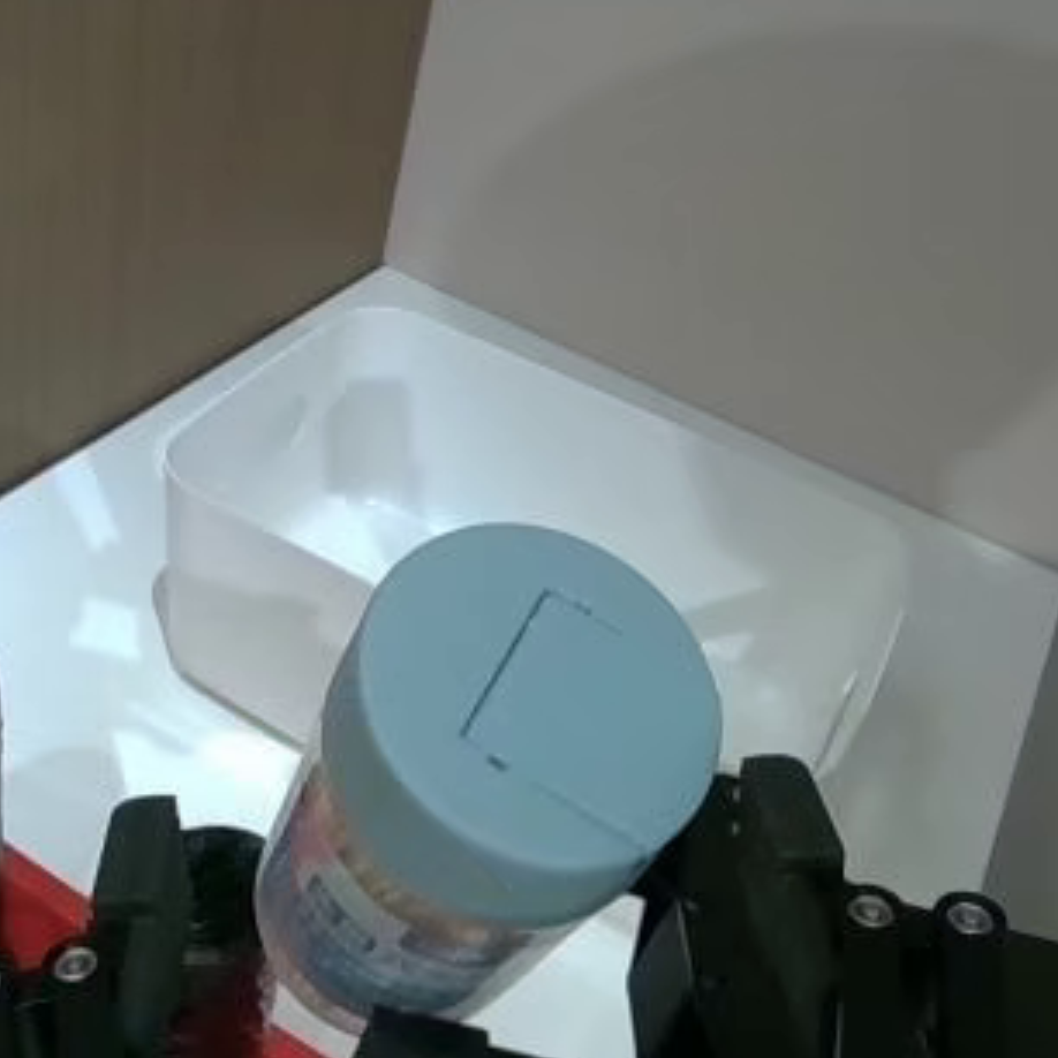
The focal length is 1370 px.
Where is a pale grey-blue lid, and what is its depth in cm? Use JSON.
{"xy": [520, 731], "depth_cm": 17.1}
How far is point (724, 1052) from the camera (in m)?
0.150
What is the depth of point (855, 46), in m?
0.752
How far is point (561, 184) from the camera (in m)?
0.883
